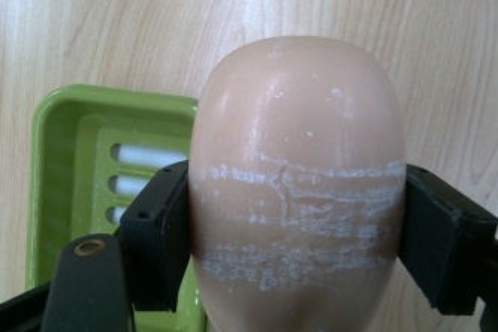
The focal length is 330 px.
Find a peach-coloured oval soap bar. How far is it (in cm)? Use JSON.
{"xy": [295, 186], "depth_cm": 6.9}
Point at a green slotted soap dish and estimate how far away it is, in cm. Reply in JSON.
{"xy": [68, 141], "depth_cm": 17.0}
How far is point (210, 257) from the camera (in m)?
0.078
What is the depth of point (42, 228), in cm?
17.0
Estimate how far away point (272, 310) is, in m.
0.076
